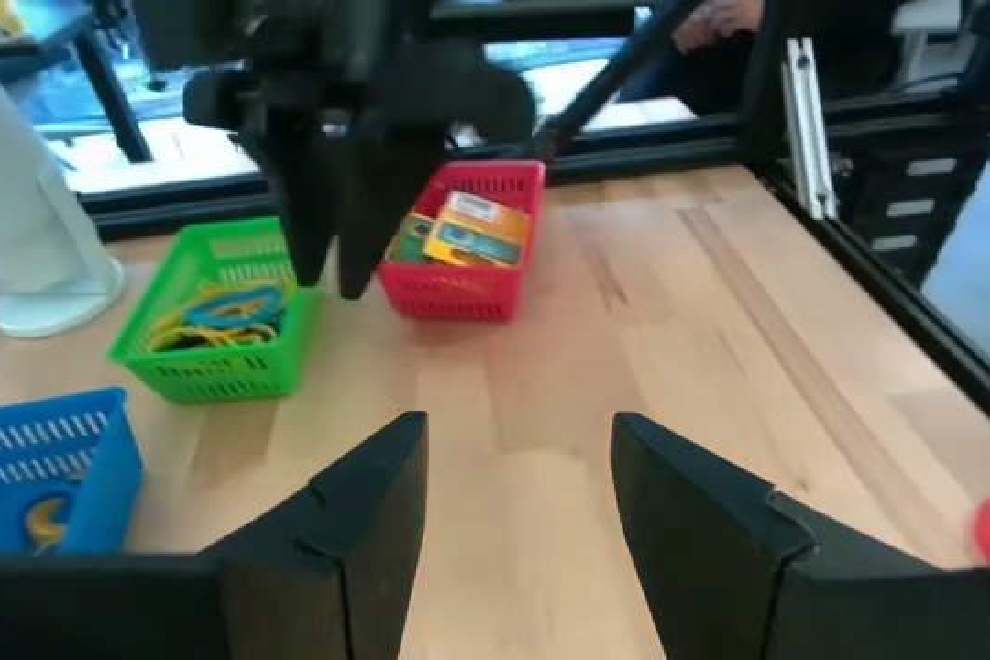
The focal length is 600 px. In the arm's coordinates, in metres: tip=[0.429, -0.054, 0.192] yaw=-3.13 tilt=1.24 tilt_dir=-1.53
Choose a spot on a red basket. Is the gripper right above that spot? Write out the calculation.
Red basket: pixel (462, 239)
Spot straight below the gripper: below the picture
Gap right in the picture ≈ -0.024 m
Gap up in the picture ≈ 0.316 m
Picture right, in the arm's axes = (cos(yaw), sin(yaw)) = (cos(-3.13), sin(-3.13)) = (-1.000, -0.012)
Picture up, in the arm's axes = (-sin(yaw), cos(yaw)) = (0.012, -1.000)
Move = gap right × picture right + gap up × picture up = -0.024 × (-1.000, -0.012) + 0.316 × (0.012, -1.000) = (0.028, -0.316) m
Goal = tip + move = (0.429, -0.054) + (0.028, -0.316) = (0.457, -0.370) m
Distance to move = √(0.028² + (-0.316)²) = 0.317 m
Lined up (within 0.02 m)? 0.317 ≥ 0.02, so no
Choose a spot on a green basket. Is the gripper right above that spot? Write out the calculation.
Green basket: pixel (222, 336)
Spot straight below the gripper: below the picture
Gap right in the picture ≈ -0.175 m
Gap up in the picture ≈ 0.217 m
Picture right, in the arm's axes = (cos(yaw), sin(yaw)) = (cos(-3.13), sin(-3.13)) = (-1.000, -0.012)
Picture up, in the arm's axes = (-sin(yaw), cos(yaw)) = (0.012, -1.000)
Move = gap right × picture right + gap up × picture up = -0.175 × (-1.000, -0.012) + 0.217 × (0.012, -1.000) = (0.178, -0.215) m
Goal = tip + move = (0.429, -0.054) + (0.178, -0.215) = (0.607, -0.269) m
Distance to move = √(0.178² + (-0.215)²) = 0.279 m
Lined up (within 0.02 m)? 0.279 ≥ 0.02, so no
